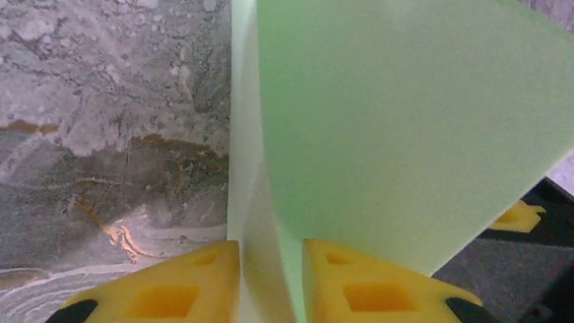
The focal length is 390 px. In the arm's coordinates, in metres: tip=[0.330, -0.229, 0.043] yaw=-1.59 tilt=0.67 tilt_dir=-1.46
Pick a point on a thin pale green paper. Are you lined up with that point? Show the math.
Thin pale green paper: pixel (395, 176)
Going straight down, the gripper lands at: (269, 261)
Offset right in the picture ≈ 0.027 m
Offset up in the picture ≈ 0.021 m
Picture right, in the arm's axes = (cos(yaw), sin(yaw)) = (cos(-1.59), sin(-1.59)) = (-0.019, -1.000)
Picture up, in the arm's axes = (-sin(yaw), cos(yaw)) = (1.000, -0.019)
Move = offset right · picture right + offset up · picture up = 0.027 · (-0.019, -1.000) + 0.021 · (1.000, -0.019) = (0.020, -0.027) m
Target = tip + move = (0.330, -0.229) + (0.020, -0.027) = (0.350, -0.256) m
Length of the move = √(0.020² + (-0.027)²) = 0.034 m
Lined up (within 0.02 m)? 0.034 ≥ 0.02, so no
